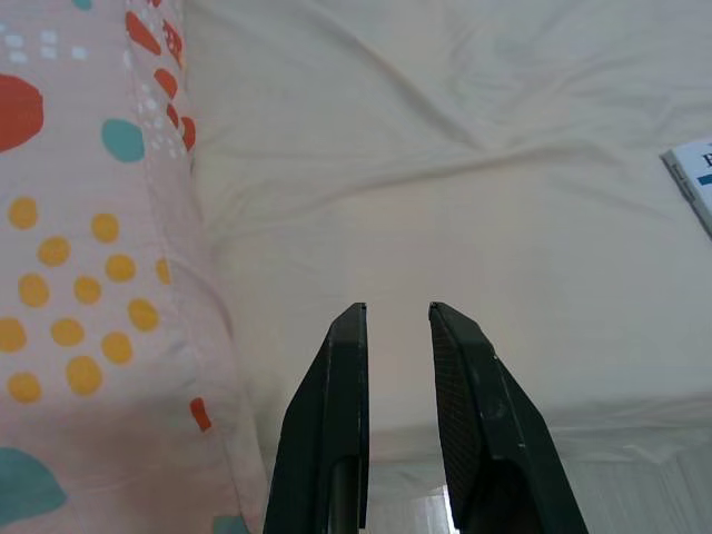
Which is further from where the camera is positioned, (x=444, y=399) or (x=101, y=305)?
(x=101, y=305)

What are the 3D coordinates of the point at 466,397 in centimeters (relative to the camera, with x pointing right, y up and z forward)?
(1.8, -2.3, 7.6)

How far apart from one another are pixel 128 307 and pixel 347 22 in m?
0.260

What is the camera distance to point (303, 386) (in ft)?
0.258

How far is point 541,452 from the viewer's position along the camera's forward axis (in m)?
0.067

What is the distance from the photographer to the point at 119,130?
193mm

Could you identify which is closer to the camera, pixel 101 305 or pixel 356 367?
pixel 356 367

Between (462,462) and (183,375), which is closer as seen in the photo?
(462,462)

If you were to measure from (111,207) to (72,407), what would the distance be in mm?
77

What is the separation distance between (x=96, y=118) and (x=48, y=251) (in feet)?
0.210

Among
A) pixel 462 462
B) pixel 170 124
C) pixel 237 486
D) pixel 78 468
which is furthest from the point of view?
pixel 170 124

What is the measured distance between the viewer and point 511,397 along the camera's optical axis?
0.074 m

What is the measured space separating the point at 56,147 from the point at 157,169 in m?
0.039

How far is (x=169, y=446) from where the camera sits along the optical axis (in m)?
0.168

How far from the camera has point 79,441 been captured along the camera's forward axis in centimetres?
15.2

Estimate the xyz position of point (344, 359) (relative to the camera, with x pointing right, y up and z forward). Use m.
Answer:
(-0.003, -0.017, 0.081)

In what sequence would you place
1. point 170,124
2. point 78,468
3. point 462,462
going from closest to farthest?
point 462,462, point 78,468, point 170,124

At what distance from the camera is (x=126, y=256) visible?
0.576 feet

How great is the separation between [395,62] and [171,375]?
0.249m

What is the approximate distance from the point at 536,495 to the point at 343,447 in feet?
0.090

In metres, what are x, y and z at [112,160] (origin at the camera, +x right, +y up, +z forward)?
(-0.103, 0.043, 0.186)

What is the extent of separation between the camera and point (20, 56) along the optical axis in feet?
0.603

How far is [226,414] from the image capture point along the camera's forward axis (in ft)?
0.605
